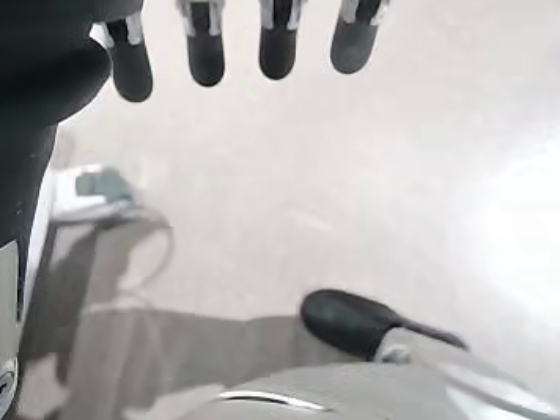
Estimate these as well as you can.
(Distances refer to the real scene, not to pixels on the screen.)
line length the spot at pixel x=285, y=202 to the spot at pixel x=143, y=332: 25.5 centimeters
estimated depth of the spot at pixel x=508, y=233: 56.7 centimeters
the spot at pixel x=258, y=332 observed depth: 62.4 centimeters
